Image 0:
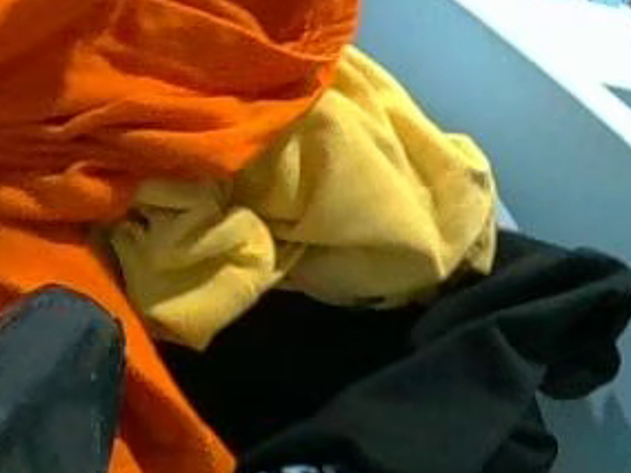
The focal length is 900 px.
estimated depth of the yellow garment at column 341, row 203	33.0 cm.
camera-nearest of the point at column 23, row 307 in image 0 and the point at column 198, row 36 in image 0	The point at column 23, row 307 in image 0.
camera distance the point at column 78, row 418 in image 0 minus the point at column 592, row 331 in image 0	-29.4 cm.
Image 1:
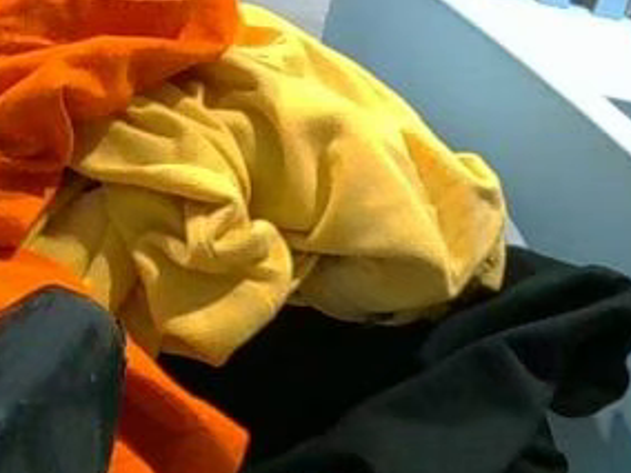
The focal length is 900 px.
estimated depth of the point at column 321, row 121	33.1 cm.
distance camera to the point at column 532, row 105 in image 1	50.0 cm.
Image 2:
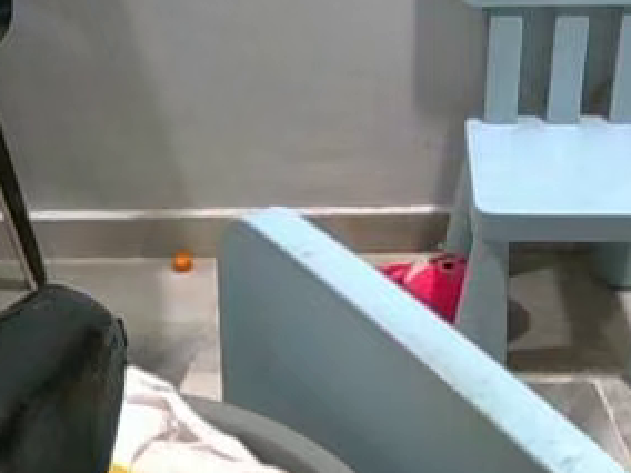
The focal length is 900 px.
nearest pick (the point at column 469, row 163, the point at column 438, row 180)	The point at column 469, row 163.
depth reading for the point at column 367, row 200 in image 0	33.5 cm.
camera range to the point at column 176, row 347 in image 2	137.6 cm.
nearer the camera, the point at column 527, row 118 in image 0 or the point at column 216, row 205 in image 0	The point at column 216, row 205 in image 0.
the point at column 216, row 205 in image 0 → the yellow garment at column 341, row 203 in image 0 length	5.2 cm.
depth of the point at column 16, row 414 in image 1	7.1 cm.
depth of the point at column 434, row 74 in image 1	55.6 cm.
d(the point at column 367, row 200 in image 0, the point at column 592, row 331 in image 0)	12.1 cm.
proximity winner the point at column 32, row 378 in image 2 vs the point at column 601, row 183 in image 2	The point at column 32, row 378 in image 2.
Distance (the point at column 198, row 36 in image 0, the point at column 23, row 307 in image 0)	20.8 cm.
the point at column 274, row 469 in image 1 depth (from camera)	31.8 cm.
